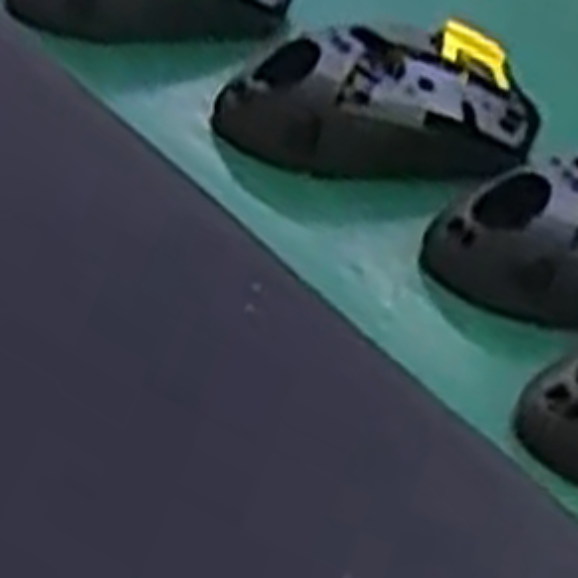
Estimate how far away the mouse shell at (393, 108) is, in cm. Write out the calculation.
Opposite edges: (211, 113), (539, 113)
Real span ≈ 12.0 cm
Apparent span = 539 - 211 = 328 px
Focal length ≈ 1560 px
Depth = focal length * real span / apparent span = 1560 * 12.0 / 328 = 57.1 cm
